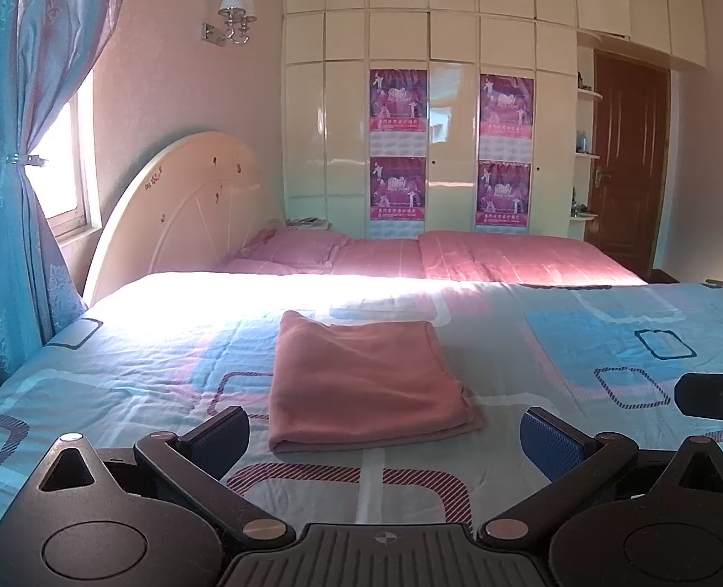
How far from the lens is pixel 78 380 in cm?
51.0

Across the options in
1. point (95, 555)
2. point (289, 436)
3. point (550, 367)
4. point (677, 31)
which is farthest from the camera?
point (677, 31)

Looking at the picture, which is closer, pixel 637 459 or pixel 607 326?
pixel 637 459

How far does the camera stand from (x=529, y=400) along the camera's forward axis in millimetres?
480

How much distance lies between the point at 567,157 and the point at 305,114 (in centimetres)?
183.7

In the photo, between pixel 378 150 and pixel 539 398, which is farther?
pixel 378 150

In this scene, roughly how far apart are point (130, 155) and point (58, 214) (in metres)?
0.35

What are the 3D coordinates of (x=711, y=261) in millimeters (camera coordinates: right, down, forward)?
(2782, -315, 2421)

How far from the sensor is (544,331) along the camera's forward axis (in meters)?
0.66

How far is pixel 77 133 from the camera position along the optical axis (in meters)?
0.91

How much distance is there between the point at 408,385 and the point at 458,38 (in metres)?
2.66

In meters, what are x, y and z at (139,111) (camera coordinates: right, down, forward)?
(-0.747, -0.617, 1.144)

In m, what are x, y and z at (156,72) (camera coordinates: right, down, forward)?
(-0.731, -0.793, 1.180)

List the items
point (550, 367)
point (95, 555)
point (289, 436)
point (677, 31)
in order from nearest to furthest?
1. point (95, 555)
2. point (289, 436)
3. point (550, 367)
4. point (677, 31)

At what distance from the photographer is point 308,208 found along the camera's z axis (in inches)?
110.29

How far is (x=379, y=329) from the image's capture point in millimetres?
636

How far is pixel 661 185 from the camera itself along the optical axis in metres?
2.83

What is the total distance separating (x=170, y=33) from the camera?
1.19 metres

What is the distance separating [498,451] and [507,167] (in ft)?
8.55

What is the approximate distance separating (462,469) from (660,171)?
3.68 m

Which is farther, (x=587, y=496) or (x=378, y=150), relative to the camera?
(x=378, y=150)

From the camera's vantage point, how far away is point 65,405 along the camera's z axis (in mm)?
454

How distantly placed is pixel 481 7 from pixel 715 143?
7.005ft
